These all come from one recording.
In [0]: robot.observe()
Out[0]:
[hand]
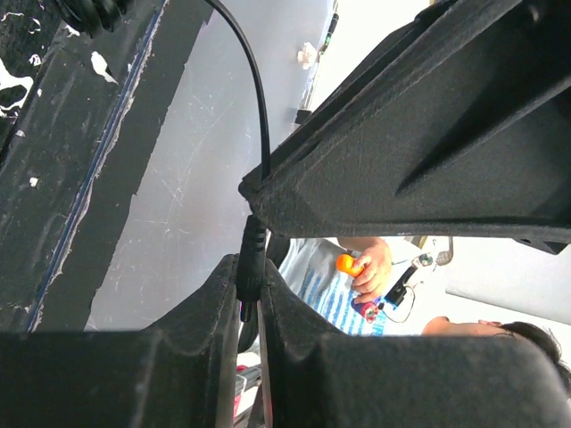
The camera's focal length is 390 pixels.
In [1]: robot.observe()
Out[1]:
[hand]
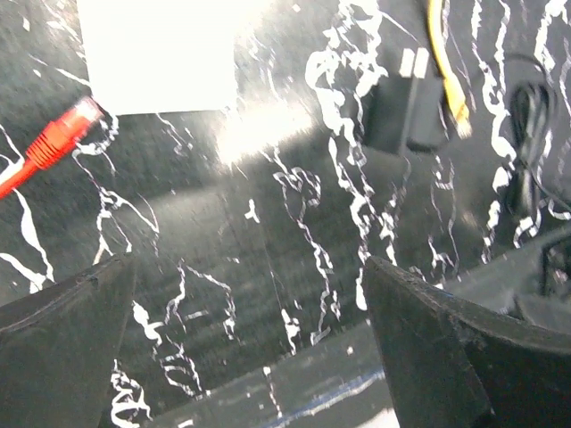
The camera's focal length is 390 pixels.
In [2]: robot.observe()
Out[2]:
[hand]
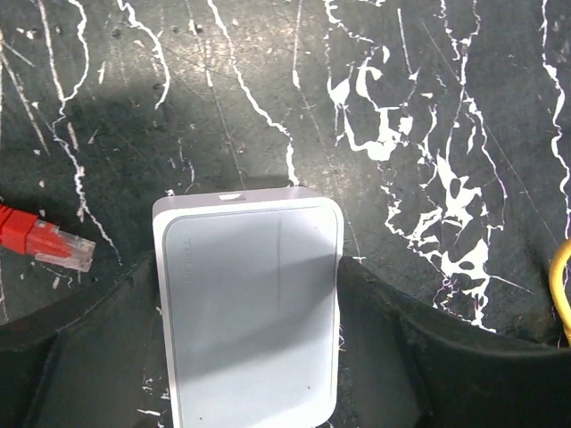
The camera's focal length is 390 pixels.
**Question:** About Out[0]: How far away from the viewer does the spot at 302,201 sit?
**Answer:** 3.8 inches.

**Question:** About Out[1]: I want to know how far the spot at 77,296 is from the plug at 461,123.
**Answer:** 10.9 inches.

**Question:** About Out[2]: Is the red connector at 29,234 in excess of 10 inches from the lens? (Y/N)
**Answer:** N.

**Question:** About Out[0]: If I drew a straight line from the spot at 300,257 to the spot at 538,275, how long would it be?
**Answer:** 76.5 inches.

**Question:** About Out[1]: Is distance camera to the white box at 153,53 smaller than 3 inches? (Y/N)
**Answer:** N.

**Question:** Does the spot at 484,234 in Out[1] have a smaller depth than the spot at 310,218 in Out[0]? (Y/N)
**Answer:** N.

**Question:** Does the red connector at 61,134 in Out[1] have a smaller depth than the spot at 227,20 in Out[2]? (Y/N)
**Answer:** N.

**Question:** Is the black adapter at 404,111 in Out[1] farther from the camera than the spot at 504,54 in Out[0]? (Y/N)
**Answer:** Y.

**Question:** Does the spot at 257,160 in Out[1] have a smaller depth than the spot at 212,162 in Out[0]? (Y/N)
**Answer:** Y.

